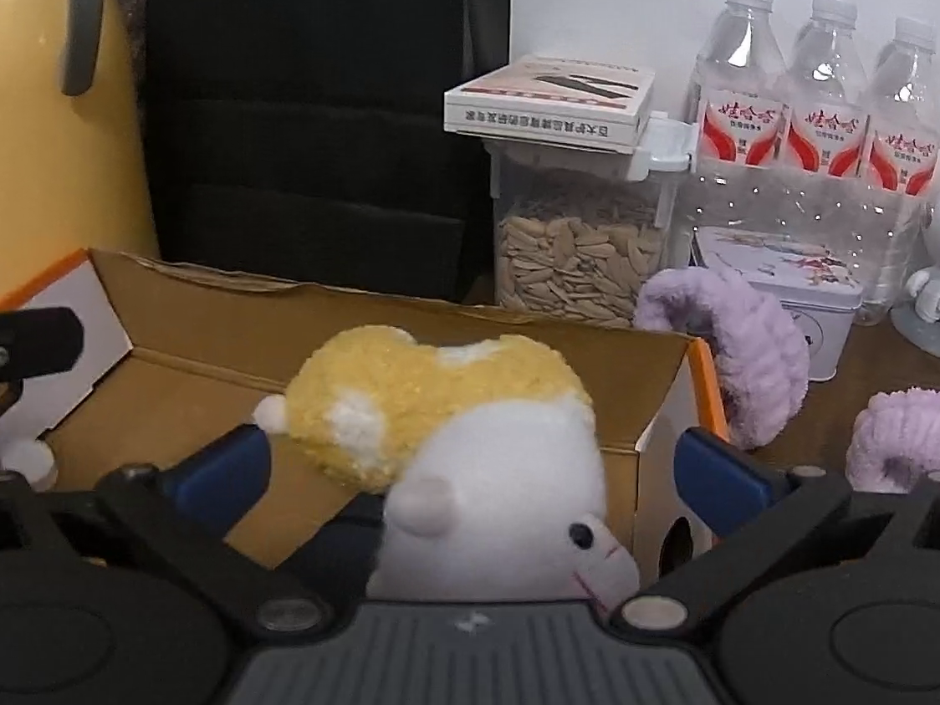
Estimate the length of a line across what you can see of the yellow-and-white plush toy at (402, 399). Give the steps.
Actual size: about 9.4 cm
Opposite edges: (285, 434), (558, 354)
Size in pixels = sqrt((558 - 285)^2 + (434 - 354)^2) = 284 px
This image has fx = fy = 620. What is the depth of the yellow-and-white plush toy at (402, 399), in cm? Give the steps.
Depth = focal length * actual size / size in pixels = 620 * 9.4 / 284 = 20.5 cm
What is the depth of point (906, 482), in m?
0.226
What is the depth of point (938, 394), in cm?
22.7
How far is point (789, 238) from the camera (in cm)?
38.9
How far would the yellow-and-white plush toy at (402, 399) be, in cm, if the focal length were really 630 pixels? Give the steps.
Depth = focal length * actual size / size in pixels = 630 * 9.4 / 284 = 20.9 cm
